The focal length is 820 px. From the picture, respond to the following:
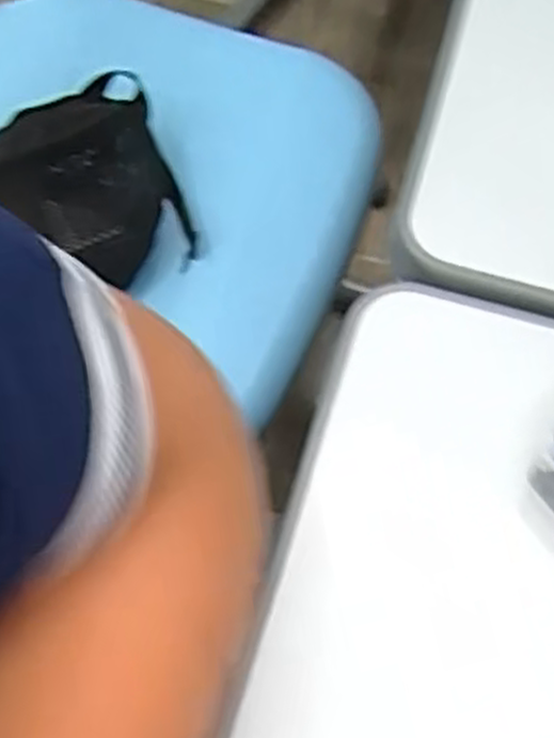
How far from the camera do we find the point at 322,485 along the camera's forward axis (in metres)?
0.282

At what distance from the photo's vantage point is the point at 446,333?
317 millimetres

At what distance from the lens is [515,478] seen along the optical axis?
0.290m

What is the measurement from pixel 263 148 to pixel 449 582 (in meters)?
0.489

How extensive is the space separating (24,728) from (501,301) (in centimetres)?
22.8

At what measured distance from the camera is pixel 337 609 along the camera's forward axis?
0.273 metres

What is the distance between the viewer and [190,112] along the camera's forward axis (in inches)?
28.38

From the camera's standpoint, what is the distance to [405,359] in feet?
1.007

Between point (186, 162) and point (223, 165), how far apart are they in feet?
0.098

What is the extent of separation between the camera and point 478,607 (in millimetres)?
278

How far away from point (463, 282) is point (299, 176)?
1.247ft

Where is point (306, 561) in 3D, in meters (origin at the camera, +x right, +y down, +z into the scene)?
(0.011, 0.068, 0.276)

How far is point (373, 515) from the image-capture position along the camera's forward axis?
0.281 metres

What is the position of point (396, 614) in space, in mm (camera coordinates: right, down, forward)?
(42, 87, 274)

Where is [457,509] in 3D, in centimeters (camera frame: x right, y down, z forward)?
(6.5, 5.2, 28.6)

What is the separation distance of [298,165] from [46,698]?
55.3 centimetres

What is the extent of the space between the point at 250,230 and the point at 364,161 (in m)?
0.106

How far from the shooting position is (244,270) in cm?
66.9
